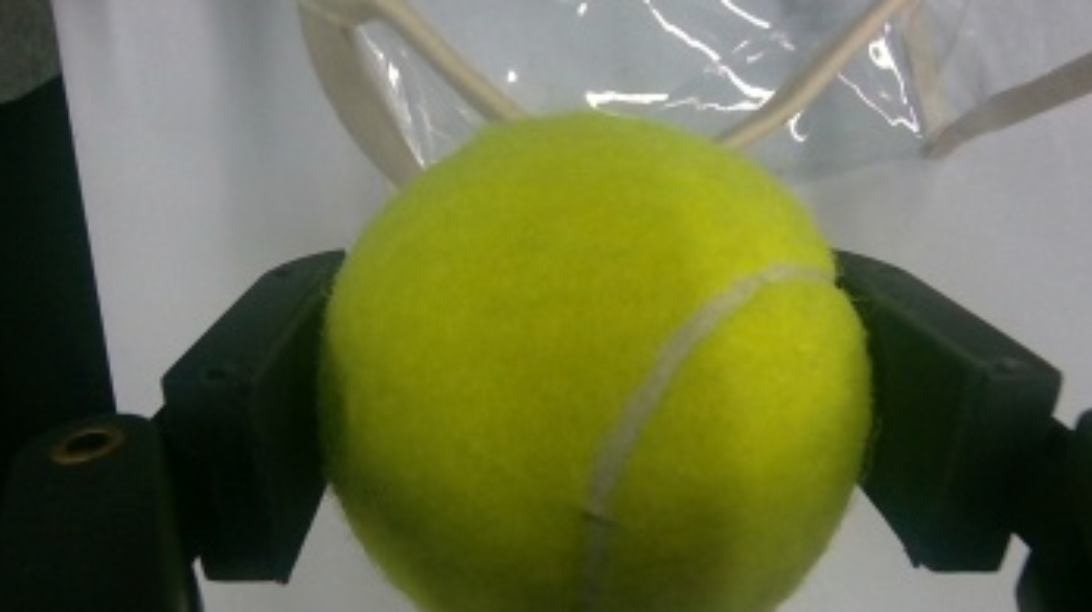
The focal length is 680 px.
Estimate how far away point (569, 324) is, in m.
0.066
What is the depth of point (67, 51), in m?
0.333
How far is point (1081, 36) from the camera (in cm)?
30.7
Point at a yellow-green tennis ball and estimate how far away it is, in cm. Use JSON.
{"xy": [597, 418], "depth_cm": 6.4}
